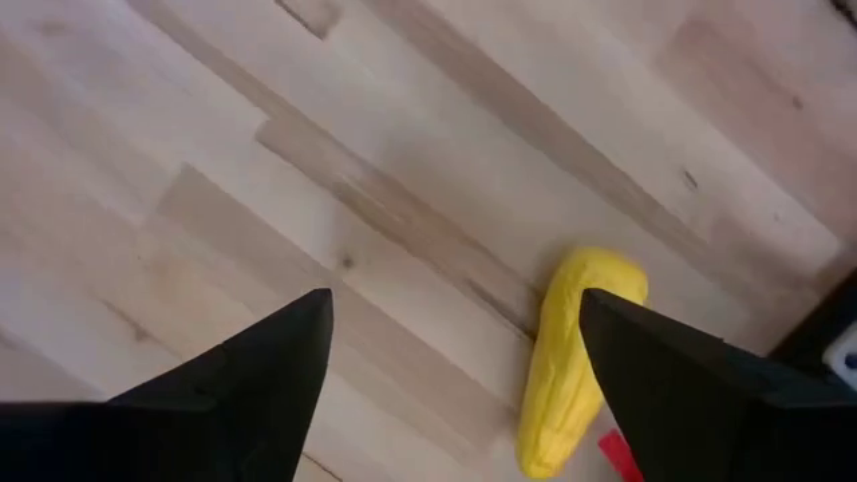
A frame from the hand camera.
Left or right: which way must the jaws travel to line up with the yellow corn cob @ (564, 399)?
Right
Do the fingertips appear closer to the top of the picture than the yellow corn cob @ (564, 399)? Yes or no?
Yes
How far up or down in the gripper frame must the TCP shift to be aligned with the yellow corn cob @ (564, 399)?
Down: 82 mm
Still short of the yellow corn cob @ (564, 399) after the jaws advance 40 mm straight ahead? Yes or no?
Yes
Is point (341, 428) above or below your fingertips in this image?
Below
